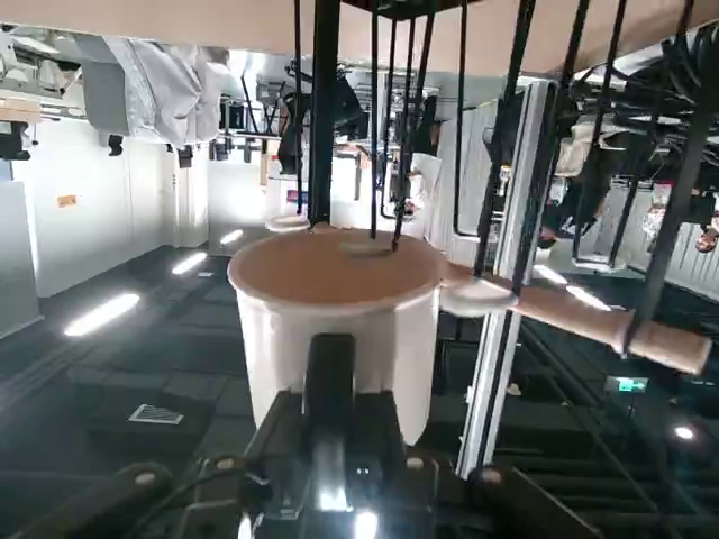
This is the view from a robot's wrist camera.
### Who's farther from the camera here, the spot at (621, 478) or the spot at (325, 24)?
spot at (621, 478)

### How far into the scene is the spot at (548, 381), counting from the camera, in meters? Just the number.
5.05

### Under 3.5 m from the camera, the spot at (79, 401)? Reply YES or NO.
NO.

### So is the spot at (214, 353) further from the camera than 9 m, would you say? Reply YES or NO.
NO.

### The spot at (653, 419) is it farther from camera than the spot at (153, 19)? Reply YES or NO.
YES.

